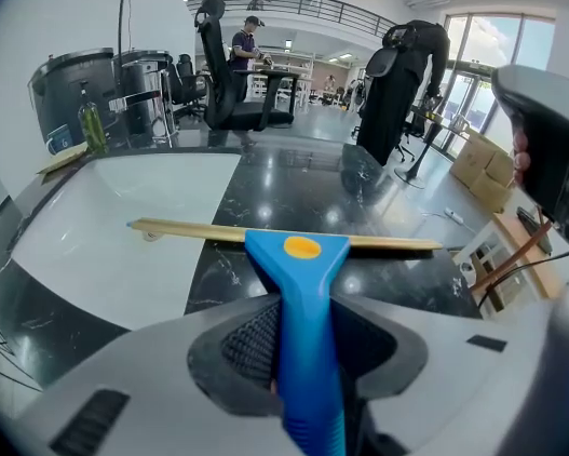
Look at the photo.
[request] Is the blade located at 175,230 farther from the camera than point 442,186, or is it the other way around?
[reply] point 442,186
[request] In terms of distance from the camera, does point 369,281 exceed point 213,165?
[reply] No
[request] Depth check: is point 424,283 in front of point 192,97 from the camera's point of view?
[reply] Yes
